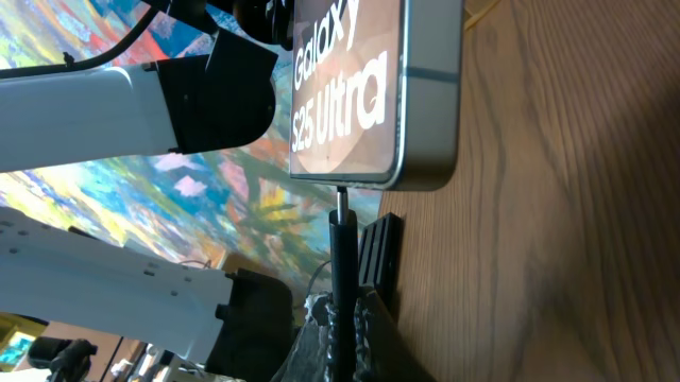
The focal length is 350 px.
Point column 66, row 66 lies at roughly 203 mm from the camera.
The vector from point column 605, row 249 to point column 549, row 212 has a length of 55 mm.
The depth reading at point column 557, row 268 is 247 mm.
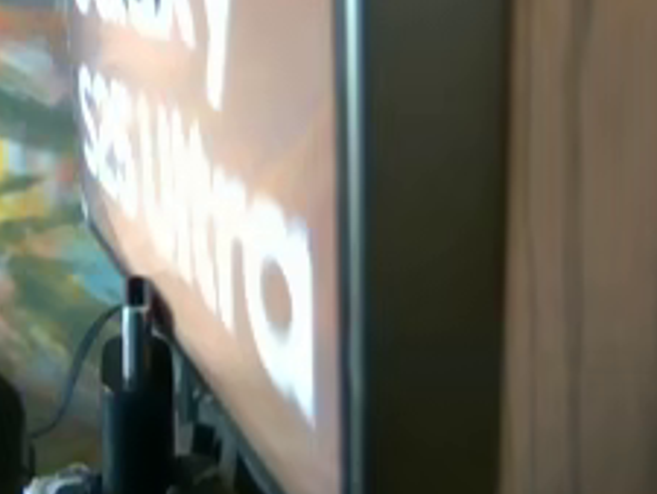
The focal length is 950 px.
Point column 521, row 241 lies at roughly 337 mm from the camera.
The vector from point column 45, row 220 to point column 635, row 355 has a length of 1014 mm.
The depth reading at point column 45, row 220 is 1192 mm.
